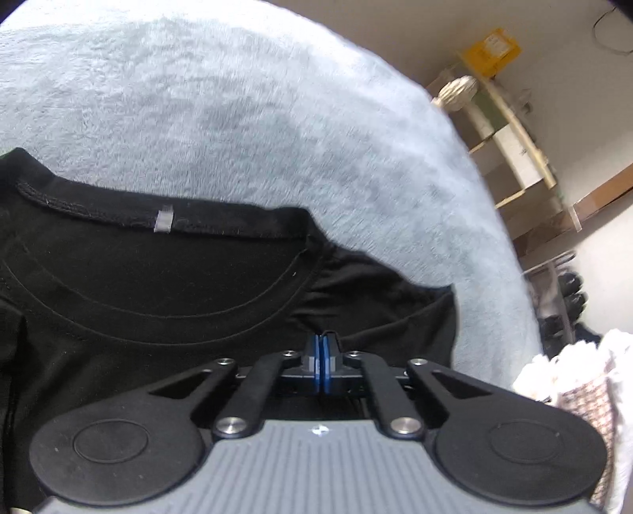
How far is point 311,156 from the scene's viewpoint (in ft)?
0.76

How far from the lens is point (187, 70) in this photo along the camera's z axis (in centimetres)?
19.3

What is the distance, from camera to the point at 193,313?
132mm

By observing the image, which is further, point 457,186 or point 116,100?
point 457,186

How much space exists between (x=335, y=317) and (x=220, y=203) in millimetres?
96

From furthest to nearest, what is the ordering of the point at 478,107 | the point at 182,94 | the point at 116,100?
the point at 478,107 > the point at 182,94 > the point at 116,100

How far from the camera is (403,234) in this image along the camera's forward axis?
265 mm

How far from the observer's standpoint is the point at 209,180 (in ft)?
0.55

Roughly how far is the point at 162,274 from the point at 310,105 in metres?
0.23

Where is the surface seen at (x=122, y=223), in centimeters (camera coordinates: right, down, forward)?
(-9.8, -2.3, 12.4)

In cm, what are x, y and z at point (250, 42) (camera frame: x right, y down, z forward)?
(-7.9, -26.5, 26.6)

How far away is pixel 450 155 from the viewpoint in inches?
19.00

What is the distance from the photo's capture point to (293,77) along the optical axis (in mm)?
278

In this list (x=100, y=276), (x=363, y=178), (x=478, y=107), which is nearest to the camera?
(x=100, y=276)

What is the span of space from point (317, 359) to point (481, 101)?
1.54 meters

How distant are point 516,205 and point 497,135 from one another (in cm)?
32.6

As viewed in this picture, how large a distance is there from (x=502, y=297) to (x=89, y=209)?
1.543 feet

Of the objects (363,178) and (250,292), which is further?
(363,178)

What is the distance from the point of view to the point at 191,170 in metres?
0.16

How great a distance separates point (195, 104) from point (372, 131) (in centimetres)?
21.1

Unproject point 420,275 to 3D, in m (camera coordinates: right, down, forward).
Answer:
(0.092, 0.006, 0.256)

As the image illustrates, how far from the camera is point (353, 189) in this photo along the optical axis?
24.7 centimetres

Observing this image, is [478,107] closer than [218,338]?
No
